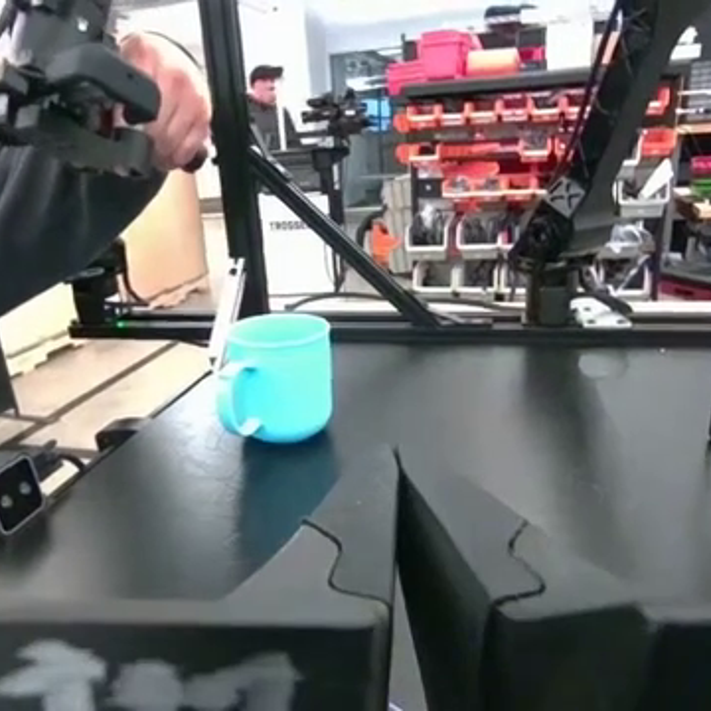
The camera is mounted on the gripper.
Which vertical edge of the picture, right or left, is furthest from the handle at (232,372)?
right
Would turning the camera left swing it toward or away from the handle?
toward
